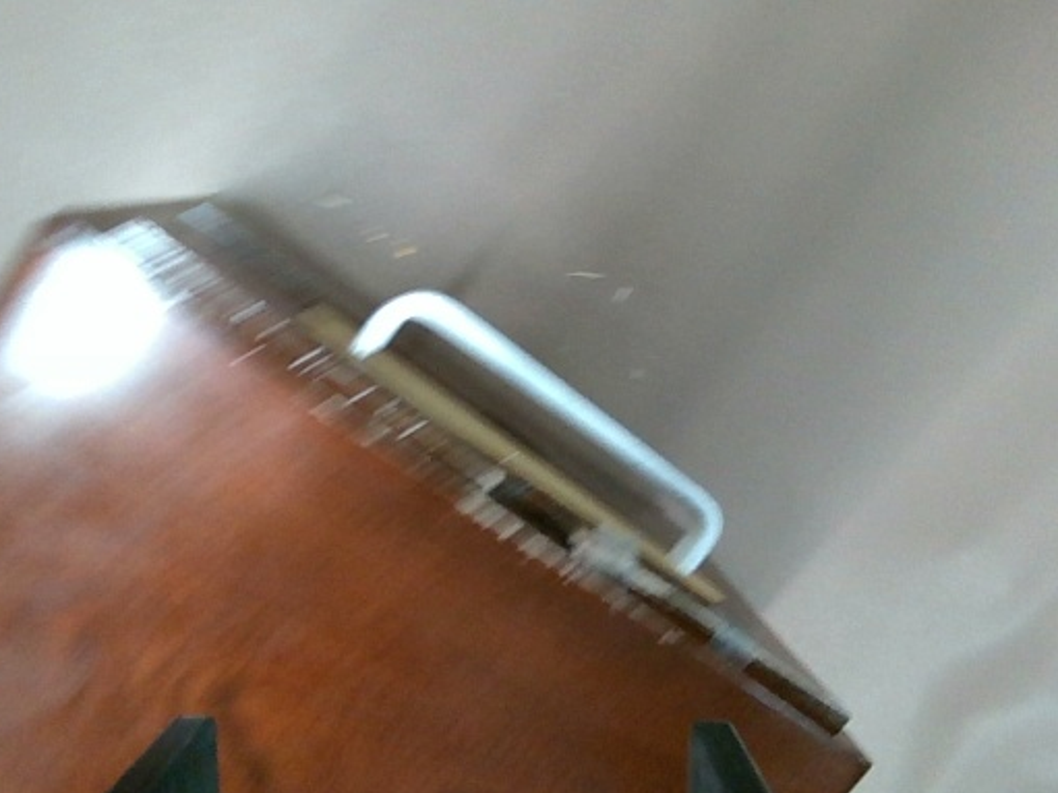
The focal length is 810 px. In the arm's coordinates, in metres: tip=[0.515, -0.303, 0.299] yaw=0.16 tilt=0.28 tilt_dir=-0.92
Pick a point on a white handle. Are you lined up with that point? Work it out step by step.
White handle: at (431, 309)
Going straight down, the gripper lands at: (430, 536)
Gap right in the picture ≈ 0.006 m
Gap up in the picture ≈ 0.063 m
Picture right, in the arm's axes = (cos(yaw), sin(yaw)) = (cos(0.16), sin(0.16)) = (0.987, 0.159)
Picture up, in the arm's axes = (-sin(yaw), cos(yaw)) = (-0.159, 0.987)
Move = gap right · picture right + gap up · picture up = 0.006 · (0.987, 0.159) + 0.063 · (-0.159, 0.987) = (-0.004, 0.063) m
Goal = tip + move = (0.515, -0.303) + (-0.004, 0.063) = (0.511, -0.240) m
Distance to move = √((-0.004)² + 0.063²) = 0.063 m
Lined up (within 0.02 m)? 0.063 ≥ 0.02, so no
